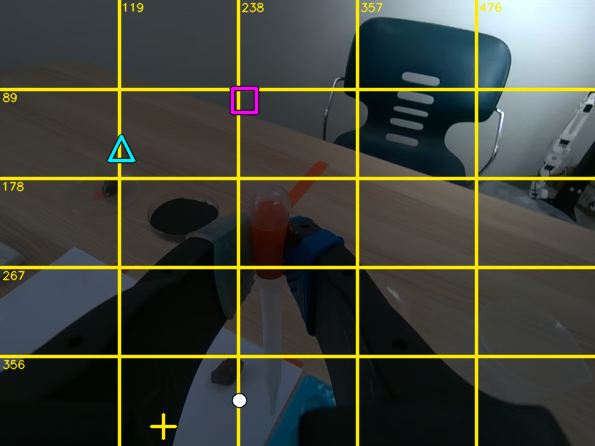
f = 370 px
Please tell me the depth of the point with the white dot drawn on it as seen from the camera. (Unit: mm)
Around 310 millimeters.
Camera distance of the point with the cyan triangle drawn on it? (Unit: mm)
Maybe 576 millimeters.
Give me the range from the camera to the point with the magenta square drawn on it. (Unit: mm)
Close to 1200 millimeters.
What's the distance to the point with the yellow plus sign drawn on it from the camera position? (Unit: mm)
I'd say 76 millimeters.
